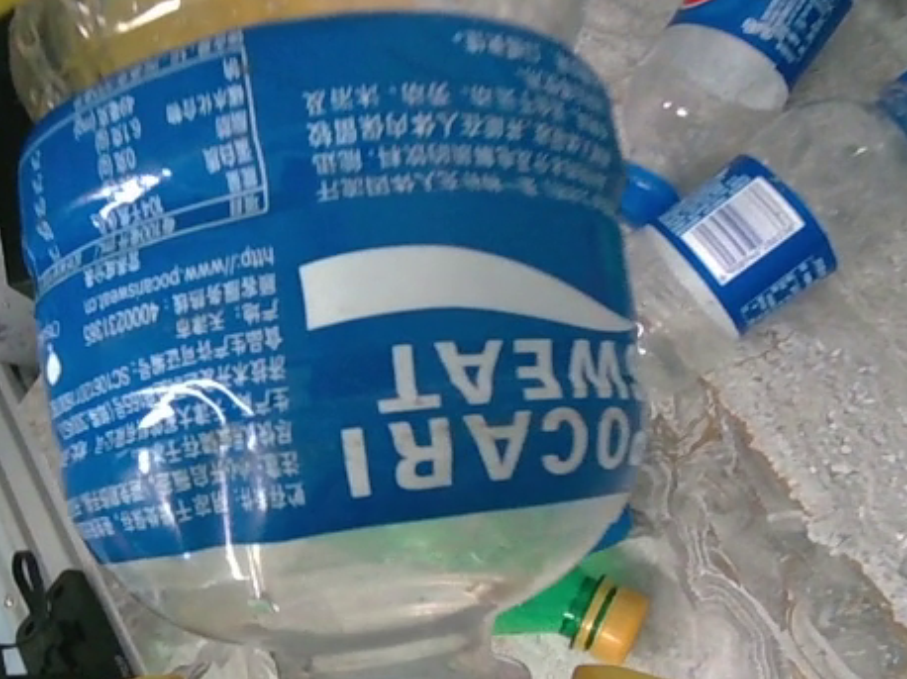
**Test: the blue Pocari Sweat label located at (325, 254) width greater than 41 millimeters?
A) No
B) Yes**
B

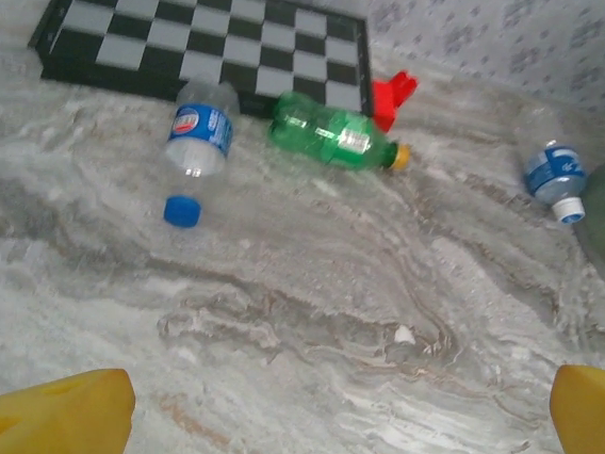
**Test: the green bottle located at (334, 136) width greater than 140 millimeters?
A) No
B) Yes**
A

